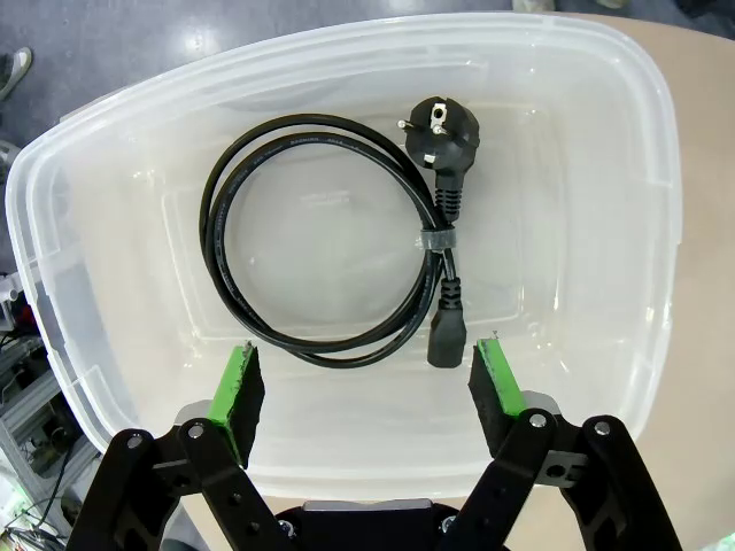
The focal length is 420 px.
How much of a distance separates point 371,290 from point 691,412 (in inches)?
12.38

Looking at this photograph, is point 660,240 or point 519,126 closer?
point 660,240

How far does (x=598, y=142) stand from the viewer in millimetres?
171

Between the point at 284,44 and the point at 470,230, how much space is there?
0.160 metres

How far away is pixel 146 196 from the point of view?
0.267m

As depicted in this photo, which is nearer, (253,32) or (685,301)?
(685,301)

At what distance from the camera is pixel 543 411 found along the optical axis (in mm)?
103

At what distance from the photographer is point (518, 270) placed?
0.833 feet

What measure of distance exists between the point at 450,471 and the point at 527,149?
0.185m

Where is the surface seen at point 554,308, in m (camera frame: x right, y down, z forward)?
(0.124, 0.017, 0.258)

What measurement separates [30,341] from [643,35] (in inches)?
77.36

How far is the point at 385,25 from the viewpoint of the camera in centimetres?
12.8

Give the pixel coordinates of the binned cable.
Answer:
(334, 242)

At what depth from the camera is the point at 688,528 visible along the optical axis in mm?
338

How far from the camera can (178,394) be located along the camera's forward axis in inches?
11.08

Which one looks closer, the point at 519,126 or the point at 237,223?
the point at 519,126

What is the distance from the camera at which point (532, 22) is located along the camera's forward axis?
120 mm

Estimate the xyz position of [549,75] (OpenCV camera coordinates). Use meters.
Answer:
(0.088, -0.100, 0.170)
